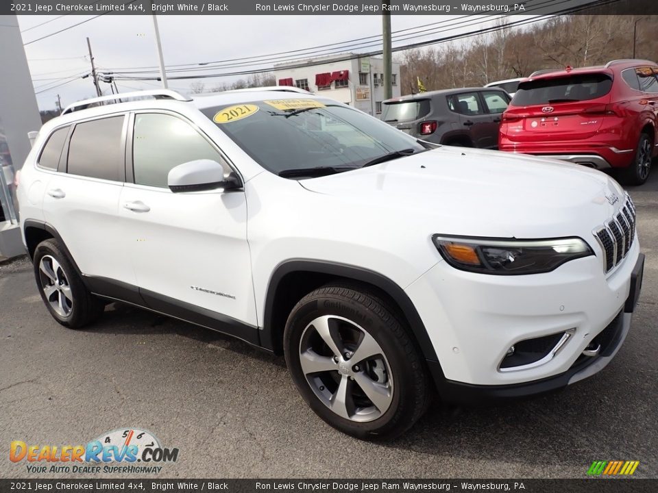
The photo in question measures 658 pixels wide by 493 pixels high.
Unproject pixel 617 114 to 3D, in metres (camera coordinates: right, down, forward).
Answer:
(3.78, -1.74, 6.38)

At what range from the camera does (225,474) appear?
2270 millimetres

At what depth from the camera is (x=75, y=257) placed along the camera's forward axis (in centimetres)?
368

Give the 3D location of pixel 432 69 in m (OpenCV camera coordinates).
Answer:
(13.83, -23.60, 64.75)

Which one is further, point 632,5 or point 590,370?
point 632,5

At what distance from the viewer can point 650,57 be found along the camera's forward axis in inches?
2140

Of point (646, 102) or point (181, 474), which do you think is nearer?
point (181, 474)

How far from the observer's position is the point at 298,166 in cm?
267

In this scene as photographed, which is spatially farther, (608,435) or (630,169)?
(630,169)

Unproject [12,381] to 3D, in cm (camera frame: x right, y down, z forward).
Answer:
(-217, 93, 333)

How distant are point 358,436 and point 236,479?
604 millimetres

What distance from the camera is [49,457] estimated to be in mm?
2508

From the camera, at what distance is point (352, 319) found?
217 cm

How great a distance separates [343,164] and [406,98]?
674cm

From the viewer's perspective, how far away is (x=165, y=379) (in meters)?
3.13

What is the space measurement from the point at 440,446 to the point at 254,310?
114cm

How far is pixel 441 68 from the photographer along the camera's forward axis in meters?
63.5

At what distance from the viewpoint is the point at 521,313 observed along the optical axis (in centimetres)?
188

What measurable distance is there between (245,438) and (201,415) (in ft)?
1.21

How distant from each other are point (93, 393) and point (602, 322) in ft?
9.44

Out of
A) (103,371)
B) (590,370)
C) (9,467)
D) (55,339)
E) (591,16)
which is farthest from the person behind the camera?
(591,16)

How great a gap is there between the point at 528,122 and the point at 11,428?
6.96 metres

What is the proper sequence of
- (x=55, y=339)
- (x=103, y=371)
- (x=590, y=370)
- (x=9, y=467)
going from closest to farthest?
(x=590, y=370) → (x=9, y=467) → (x=103, y=371) → (x=55, y=339)
